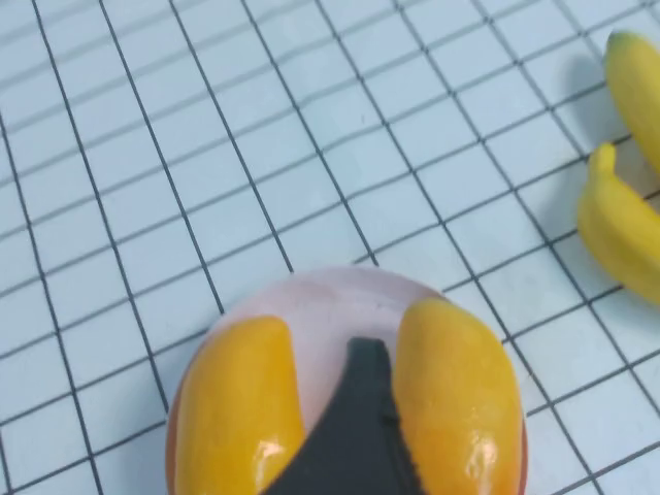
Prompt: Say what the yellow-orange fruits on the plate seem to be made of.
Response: Shiny plastic, by the look of it

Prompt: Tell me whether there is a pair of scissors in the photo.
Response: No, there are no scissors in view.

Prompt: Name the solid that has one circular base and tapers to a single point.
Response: A cone

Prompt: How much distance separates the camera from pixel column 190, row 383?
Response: ~32.3 centimetres

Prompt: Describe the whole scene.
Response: Two glossy yellow-orange fruits that look like toy mangoes sit on a round, pale pink plate, with a dark, blurry gripper part in front of them. The plate rests on a white surface with a grid of dark lines. Yellow banana-like objects lie at the right edge.

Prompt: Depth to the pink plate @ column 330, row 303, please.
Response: ~36.5 centimetres

